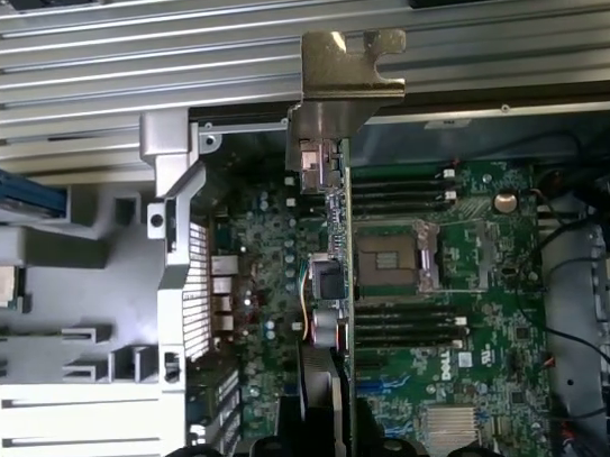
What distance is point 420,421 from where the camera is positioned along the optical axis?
0.40 meters

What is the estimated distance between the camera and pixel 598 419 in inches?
15.07

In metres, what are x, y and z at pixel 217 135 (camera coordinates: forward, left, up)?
(0.289, 0.057, 0.061)

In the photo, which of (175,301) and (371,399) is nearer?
(175,301)

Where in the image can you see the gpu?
(328, 298)

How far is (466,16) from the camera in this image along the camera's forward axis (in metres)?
0.47

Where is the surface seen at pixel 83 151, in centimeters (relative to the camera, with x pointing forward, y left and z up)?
(47.0, 23.9, 8.4)

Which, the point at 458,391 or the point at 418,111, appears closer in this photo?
the point at 418,111

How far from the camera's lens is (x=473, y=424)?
0.40 m

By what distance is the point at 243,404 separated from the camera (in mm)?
413

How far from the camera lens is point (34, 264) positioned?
322 millimetres

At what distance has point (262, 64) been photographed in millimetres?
471

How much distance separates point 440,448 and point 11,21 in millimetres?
630

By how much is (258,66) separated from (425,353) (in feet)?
1.09

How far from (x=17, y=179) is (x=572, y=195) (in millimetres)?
499

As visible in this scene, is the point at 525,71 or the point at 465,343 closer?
the point at 465,343

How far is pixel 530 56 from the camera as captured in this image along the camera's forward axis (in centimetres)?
46.0

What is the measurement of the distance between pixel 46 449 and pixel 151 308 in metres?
0.19
